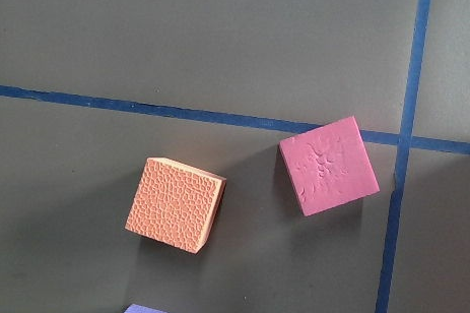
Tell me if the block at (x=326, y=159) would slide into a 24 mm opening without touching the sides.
no
